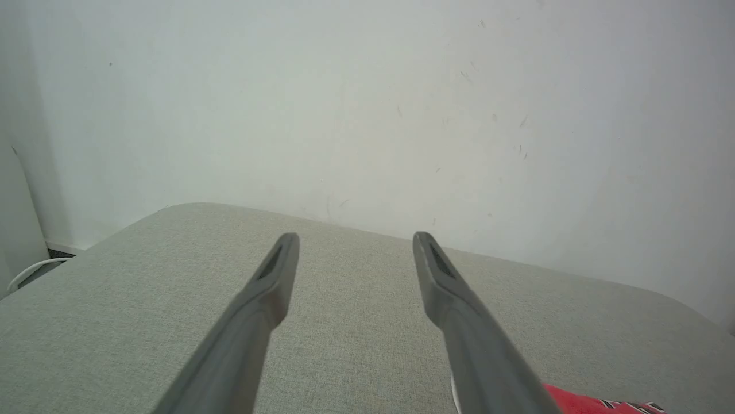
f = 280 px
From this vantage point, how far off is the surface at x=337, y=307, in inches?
12.3 inches.
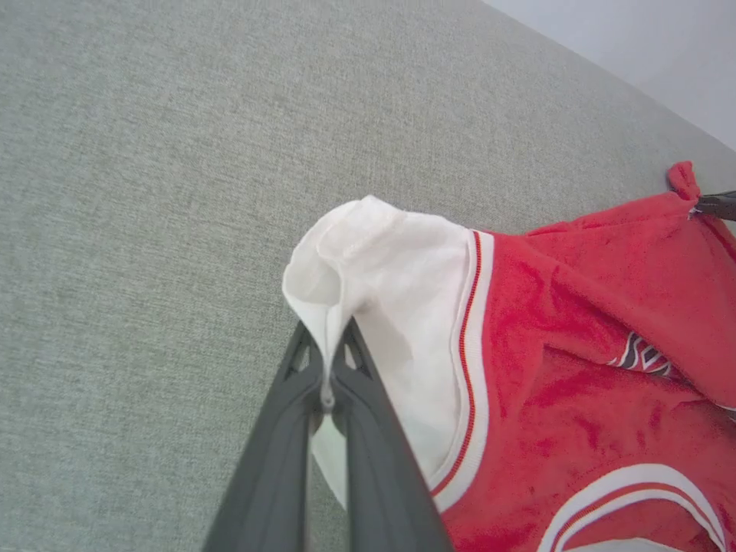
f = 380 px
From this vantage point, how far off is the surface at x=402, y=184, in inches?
7.8 inches.
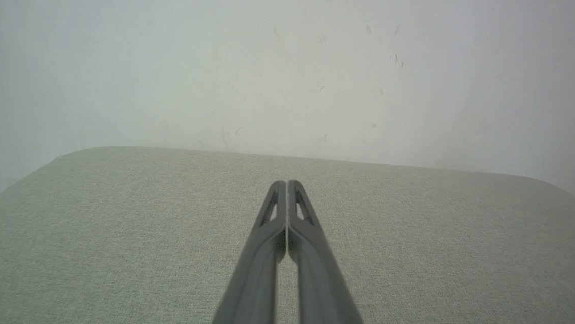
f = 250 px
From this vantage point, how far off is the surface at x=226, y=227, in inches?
11.3 inches.
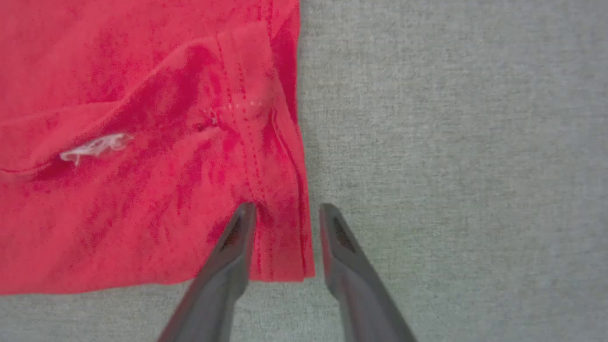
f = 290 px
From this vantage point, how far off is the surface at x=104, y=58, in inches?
4.8 inches.
